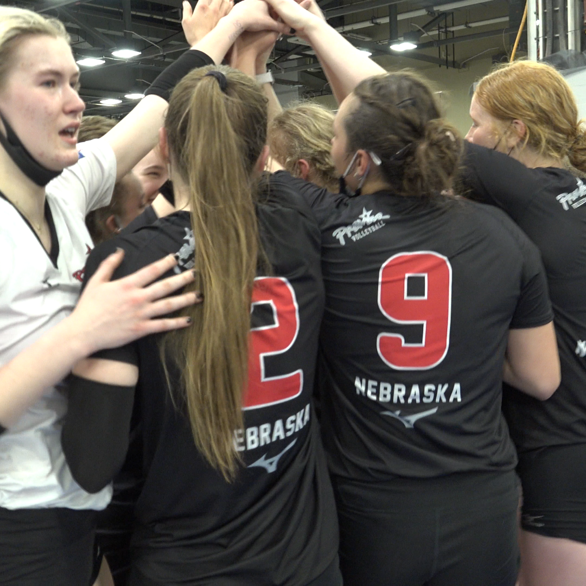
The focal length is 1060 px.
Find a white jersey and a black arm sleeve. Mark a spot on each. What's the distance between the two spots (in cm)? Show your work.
White jersey: at (6, 312), depth ≈ 171.8 cm
Black arm sleeve: at (95, 431), depth ≈ 167.7 cm
Difference across the image ≈ 24.0 cm
Depth difference = 171.8 − 167.7 = 4.1 cm
Distance = √(difference across the image² + depth difference²) = √(24.0² + 4.1²) = 24.3 cm
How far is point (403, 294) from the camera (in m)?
1.969
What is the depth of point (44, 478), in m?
1.739
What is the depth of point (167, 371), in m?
1.735
